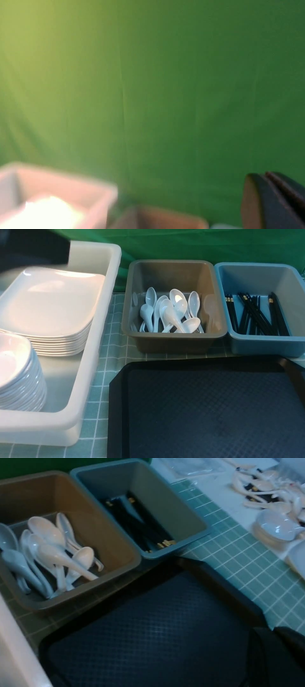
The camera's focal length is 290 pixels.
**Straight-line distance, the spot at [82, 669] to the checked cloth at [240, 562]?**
Approximately 49.7 centimeters.

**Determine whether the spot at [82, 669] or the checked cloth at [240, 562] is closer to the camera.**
The spot at [82, 669] is the nearer one.

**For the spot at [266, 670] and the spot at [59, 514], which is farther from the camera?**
I think the spot at [59, 514].

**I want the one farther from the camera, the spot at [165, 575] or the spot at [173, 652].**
I think the spot at [165, 575].

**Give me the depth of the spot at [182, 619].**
59.5 centimeters, roughly.

